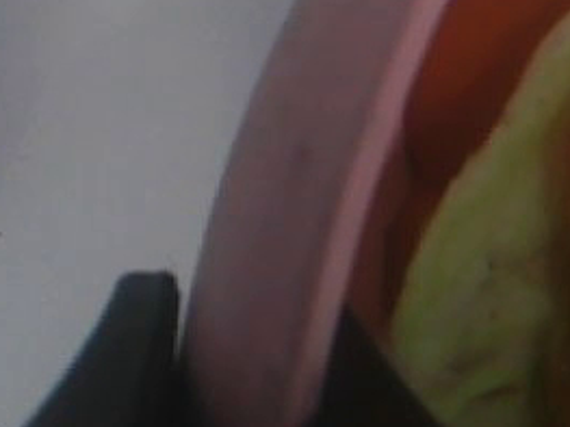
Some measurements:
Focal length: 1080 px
The estimated depth of the point at (135,222) from the camera is 29 cm.
Along the camera's viewing axis, the point at (495,122) is 13 cm out.
The point at (159,250) has a depth from the camera of 30 cm.
As the crow flies, the point at (298,161) to the point at (261,20) is 22 cm.
Between the point at (206,126) and the point at (298,161), the more distant from the lens is the point at (206,126).
